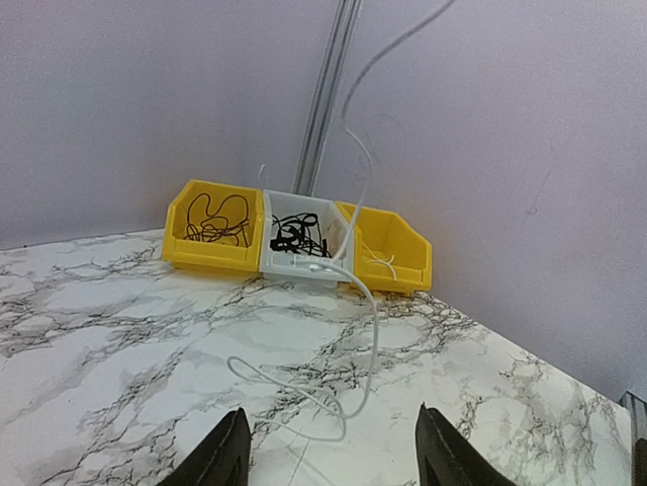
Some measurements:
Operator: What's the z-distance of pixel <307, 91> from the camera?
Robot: I'd estimate 640mm.
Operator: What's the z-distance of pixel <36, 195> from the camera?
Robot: I'd estimate 356mm.
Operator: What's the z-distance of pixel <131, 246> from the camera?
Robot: I'd estimate 427mm.
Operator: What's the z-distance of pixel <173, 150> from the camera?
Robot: I'd estimate 497mm.
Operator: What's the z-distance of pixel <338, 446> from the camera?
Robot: I'd estimate 232mm.
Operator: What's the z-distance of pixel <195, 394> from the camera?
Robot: I'd estimate 244mm.
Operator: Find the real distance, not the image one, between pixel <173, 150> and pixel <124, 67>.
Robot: Looks like 160mm.
